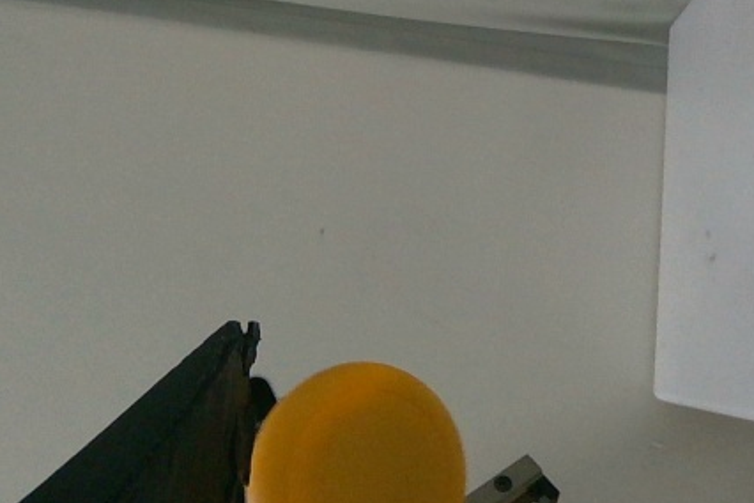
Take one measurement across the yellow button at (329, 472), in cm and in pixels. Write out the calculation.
True size ≈ 3.4 cm
Opposite edges: (252, 472), (464, 472)
Size in pixels = 464 − 252 = 212 px
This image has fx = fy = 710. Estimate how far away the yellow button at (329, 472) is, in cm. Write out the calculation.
Depth = focal length × true size / size in pixels = 710 × 3.4 / 212 = 11.4 cm
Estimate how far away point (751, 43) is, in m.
0.675
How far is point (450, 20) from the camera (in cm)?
92.0
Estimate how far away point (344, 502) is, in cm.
10.9
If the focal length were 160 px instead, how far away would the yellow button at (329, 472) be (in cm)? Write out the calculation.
Depth = focal length × true size / size in pixels = 160 × 3.4 / 212 = 2.6 cm
